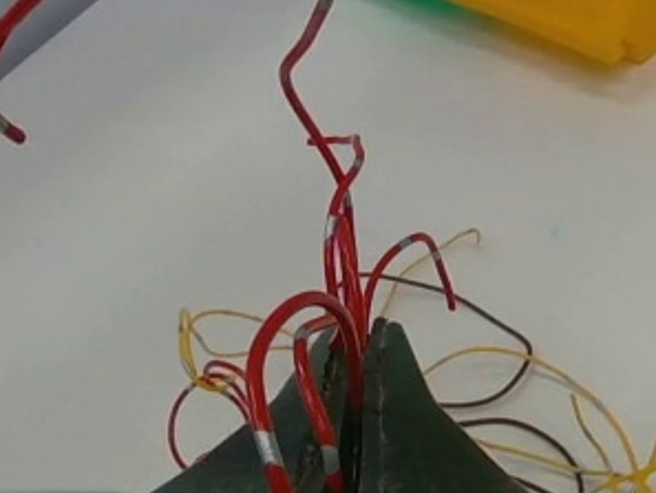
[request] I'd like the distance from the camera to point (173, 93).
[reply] Close to 547 mm.
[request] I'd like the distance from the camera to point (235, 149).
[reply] Close to 478 mm.
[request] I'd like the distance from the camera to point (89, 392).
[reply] Close to 395 mm.
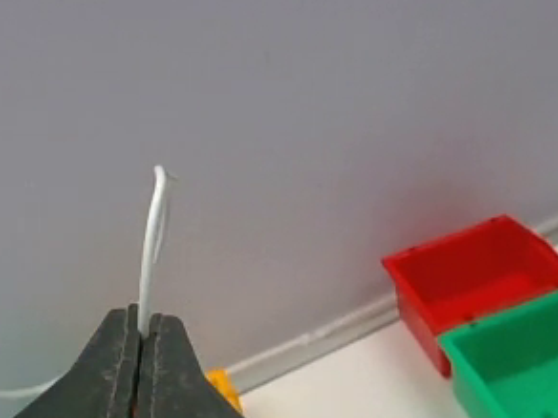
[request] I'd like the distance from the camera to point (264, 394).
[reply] Close to 769 mm.
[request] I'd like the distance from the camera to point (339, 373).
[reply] Close to 774 mm.
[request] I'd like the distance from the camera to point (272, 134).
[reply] Close to 693 mm.
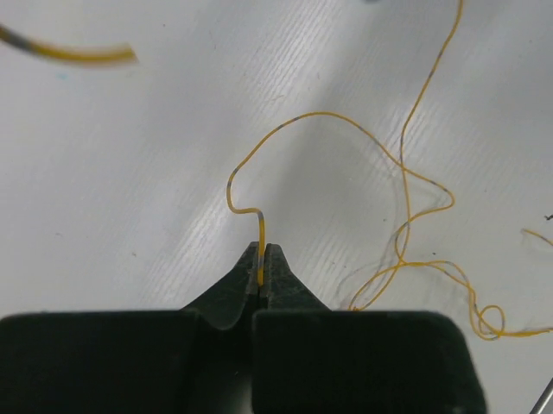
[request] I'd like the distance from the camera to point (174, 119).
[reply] Close to 223 mm.
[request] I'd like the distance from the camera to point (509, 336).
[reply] Close to 251 mm.
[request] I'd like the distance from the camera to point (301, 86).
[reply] Close to 226 mm.
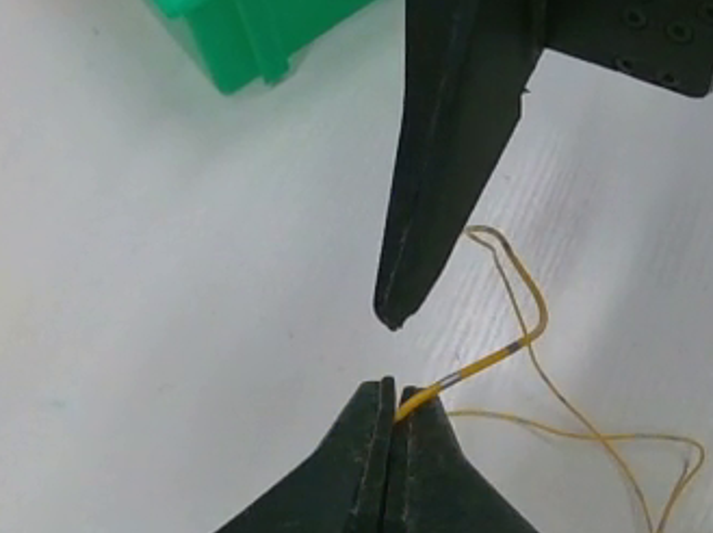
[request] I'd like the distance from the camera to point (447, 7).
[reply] Close to 140 mm.
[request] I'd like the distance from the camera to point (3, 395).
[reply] Close to 369 mm.
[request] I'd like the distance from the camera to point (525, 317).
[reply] Close to 354 mm.
